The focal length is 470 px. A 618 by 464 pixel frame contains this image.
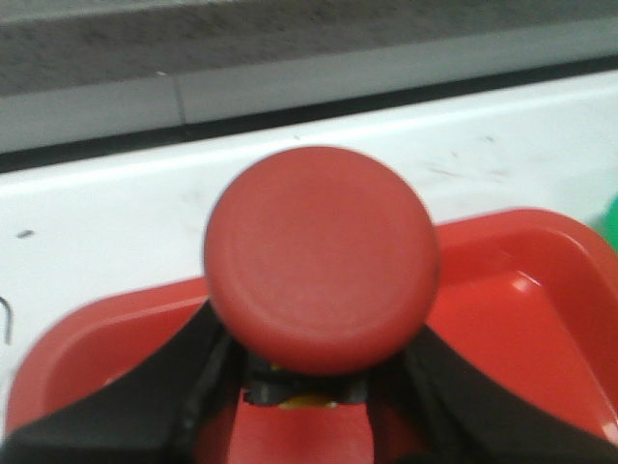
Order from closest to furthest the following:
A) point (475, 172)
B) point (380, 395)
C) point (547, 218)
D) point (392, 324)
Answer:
1. point (392, 324)
2. point (380, 395)
3. point (547, 218)
4. point (475, 172)

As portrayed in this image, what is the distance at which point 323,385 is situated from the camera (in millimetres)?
100

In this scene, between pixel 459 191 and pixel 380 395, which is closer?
pixel 380 395

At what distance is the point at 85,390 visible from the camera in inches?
7.76

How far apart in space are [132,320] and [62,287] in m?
0.06

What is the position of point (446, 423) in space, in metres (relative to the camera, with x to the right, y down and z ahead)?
(0.020, 0.031, 0.070)

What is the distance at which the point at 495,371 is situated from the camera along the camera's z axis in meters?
0.22

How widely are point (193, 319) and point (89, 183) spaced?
20.8cm

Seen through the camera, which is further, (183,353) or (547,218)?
(547,218)

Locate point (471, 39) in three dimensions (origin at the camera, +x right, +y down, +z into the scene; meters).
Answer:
(0.098, -0.104, 0.289)

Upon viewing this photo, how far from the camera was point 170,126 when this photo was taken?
29.8cm

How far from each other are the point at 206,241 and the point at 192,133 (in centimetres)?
23.7

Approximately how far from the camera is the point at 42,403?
178 mm

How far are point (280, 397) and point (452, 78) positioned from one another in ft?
0.93

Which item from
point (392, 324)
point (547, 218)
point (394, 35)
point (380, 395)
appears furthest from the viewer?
point (394, 35)

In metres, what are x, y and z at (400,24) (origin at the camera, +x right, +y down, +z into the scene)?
(0.050, -0.103, 0.264)

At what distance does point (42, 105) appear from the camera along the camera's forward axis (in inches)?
10.13

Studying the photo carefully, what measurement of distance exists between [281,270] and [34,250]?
22.0 cm

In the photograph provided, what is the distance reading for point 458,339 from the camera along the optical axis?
22.7 cm

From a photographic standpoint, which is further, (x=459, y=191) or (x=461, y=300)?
(x=459, y=191)

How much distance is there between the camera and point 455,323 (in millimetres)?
232

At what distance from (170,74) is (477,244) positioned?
17.9 centimetres

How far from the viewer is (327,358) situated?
0.232 feet
